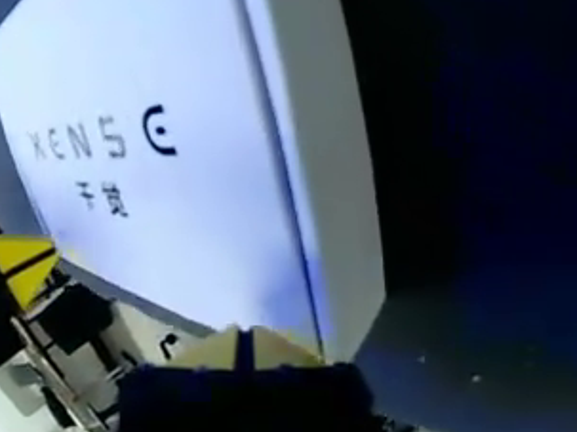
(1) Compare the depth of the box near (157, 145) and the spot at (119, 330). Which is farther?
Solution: spot at (119, 330)
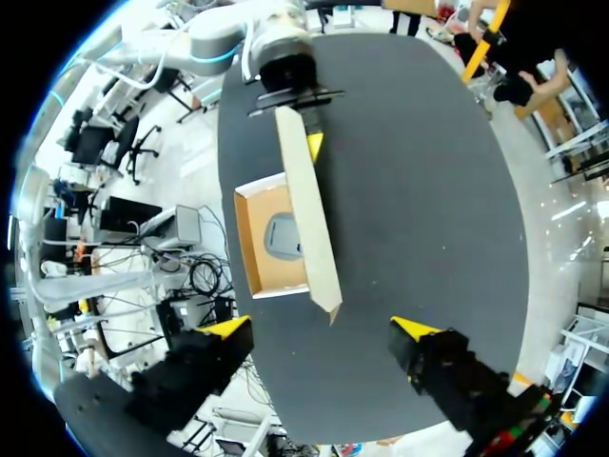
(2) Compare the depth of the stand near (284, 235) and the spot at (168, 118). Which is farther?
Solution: spot at (168, 118)
